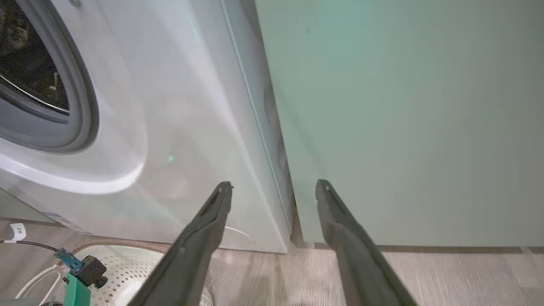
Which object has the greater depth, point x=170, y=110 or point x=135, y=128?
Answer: point x=135, y=128
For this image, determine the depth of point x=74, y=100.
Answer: ~21.1 cm
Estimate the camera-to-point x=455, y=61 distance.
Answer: ~12.7 cm
